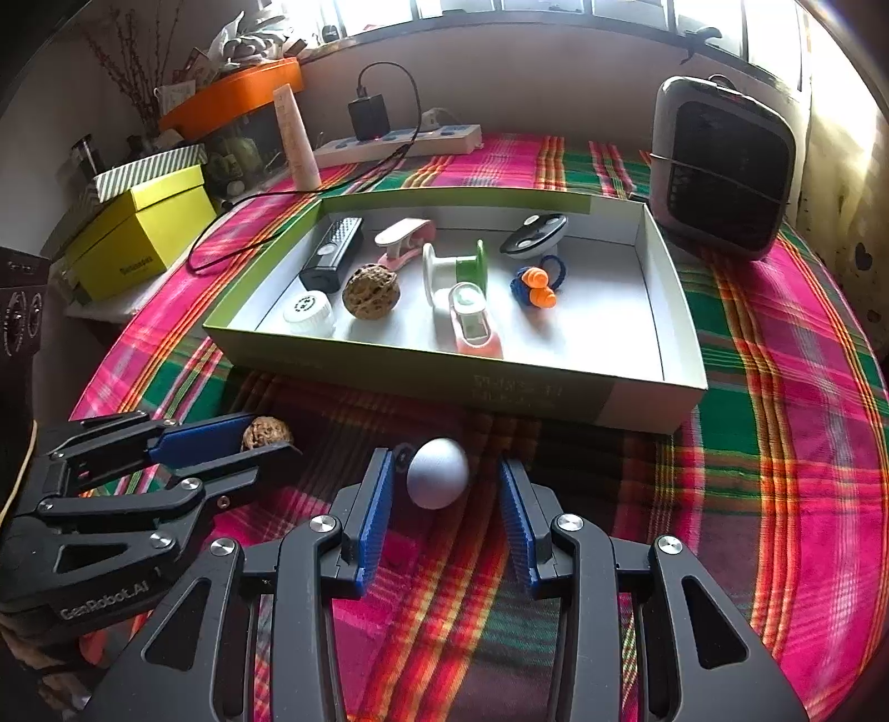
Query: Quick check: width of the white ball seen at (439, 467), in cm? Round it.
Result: 2 cm wide.
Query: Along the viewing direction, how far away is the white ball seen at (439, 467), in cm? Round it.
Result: Maybe 11 cm.
